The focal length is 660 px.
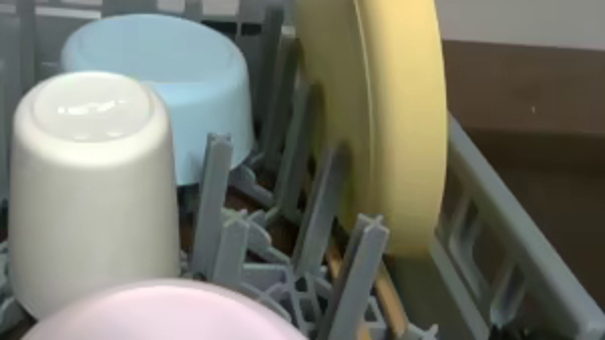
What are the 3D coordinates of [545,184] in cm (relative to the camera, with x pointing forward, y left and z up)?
(48.9, -16.2, -0.8)

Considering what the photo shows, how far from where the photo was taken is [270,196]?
0.401m

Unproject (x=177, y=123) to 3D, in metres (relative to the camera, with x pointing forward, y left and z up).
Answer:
(0.325, 0.064, 0.023)

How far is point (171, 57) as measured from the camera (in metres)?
0.337

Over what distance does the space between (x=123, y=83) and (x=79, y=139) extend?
39 millimetres

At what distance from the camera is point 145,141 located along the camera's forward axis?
0.792 ft

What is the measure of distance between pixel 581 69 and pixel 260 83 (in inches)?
14.19

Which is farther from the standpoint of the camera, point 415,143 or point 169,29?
point 169,29

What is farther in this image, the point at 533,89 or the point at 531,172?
the point at 533,89

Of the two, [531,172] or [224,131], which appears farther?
[531,172]

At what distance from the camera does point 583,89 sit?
63.0cm

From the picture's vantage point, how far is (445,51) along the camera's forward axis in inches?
25.72

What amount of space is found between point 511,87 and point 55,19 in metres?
0.398

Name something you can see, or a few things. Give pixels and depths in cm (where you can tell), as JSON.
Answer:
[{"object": "small white cup", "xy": [95, 198], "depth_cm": 23.5}, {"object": "round yellow plate", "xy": [372, 65], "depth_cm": 26.8}, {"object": "light blue bowl", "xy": [179, 115]}]

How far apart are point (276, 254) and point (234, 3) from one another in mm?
204

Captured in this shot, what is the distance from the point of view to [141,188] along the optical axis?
0.245 meters

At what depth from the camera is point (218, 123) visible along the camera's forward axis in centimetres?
34.1

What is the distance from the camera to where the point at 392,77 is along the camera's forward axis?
264 millimetres
